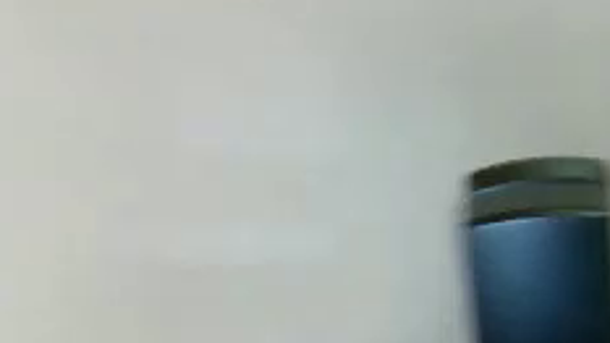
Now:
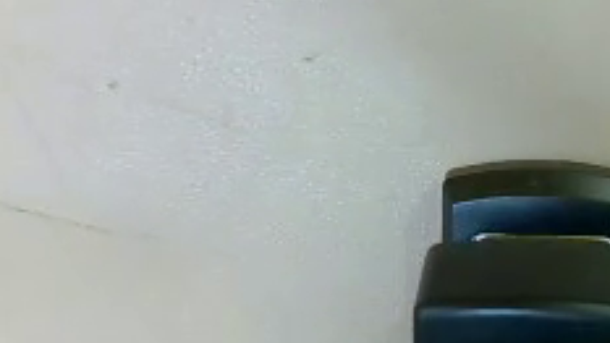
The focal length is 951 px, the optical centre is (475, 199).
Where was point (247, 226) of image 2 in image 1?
[333, 237]
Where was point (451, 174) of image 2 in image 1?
[470, 174]
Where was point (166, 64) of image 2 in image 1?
[252, 134]
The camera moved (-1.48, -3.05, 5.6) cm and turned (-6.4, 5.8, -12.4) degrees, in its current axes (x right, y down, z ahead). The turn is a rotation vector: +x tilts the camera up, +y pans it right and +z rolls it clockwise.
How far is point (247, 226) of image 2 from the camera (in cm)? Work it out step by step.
Match in image 1: (333, 237)
Lens distortion: small
Corrected for the turn = (333, 237) rotated by (6.4, -5.8, 12.4) degrees = (239, 88)
Disparity in y = 88 - 226 = -138 px
Pixels from centre = 88 - 199 = -111 px
Depth = (focal length × move down - pixels from centre × move ahead) / disparity = (951 × (-3.05) - (-111) × 5.6) / (-138) = (-2900.55 - (-621.6)) / (-138) = -2278.95 / (-138) = 16.5 cm
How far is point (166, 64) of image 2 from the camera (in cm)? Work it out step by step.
Match in image 1: (252, 134)
Lens distortion: too large to triangulate
Depth ≈ 16.0 cm
